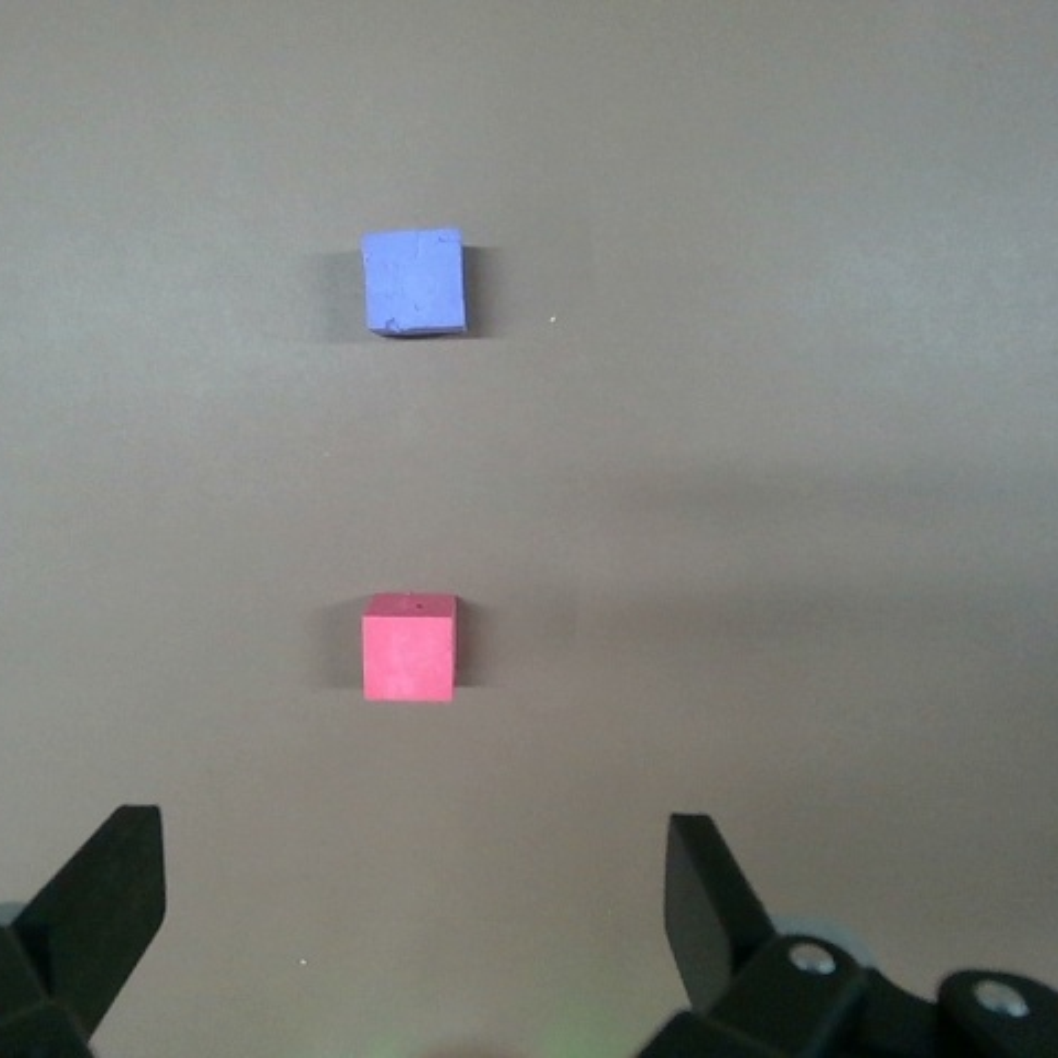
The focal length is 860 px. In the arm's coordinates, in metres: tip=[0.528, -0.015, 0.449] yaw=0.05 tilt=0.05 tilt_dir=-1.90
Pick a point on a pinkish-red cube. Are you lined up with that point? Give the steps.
Pinkish-red cube: pixel (411, 644)
Spot straight below the gripper: (467, 540)
Gap right in the picture ≈ -0.038 m
Gap up in the picture ≈ -0.062 m
Picture right, in the arm's axes = (cos(yaw), sin(yaw)) = (cos(0.05), sin(0.05)) = (0.999, 0.050)
Picture up, in the arm's axes = (-sin(yaw), cos(yaw)) = (-0.050, 0.999)
Move = gap right × picture right + gap up × picture up = -0.038 × (0.999, 0.050) + (-0.062) × (-0.050, 0.999) = (-0.035, -0.064) m
New position = tip + move = (0.528, -0.015) + (-0.035, -0.064) = (0.493, -0.079) m
Length of the move = √((-0.035)² + (-0.064)²) = 0.073 m
Lined up (within 0.02 m)? 0.073 ≥ 0.02, so no
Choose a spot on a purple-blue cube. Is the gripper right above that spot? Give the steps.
Purple-blue cube: pixel (415, 287)
Spot straight below the gripper: (467, 540)
Gap right in the picture ≈ -0.028 m
Gap up in the picture ≈ 0.168 m
Picture right, in the arm's axes = (cos(yaw), sin(yaw)) = (cos(0.05), sin(0.05)) = (0.999, 0.050)
Picture up, in the arm's axes = (-sin(yaw), cos(yaw)) = (-0.050, 0.999)
Move = gap right × picture right + gap up × picture up = -0.028 × (0.999, 0.050) + 0.168 × (-0.050, 0.999) = (-0.036, 0.166) m
New position = tip + move = (0.528, -0.015) + (-0.036, 0.166) = (0.492, 0.151) m
Length of the move = √((-0.036)² + 0.166²) = 0.170 m
Lined up (within 0.02 m)? 0.170 ≥ 0.02, so no
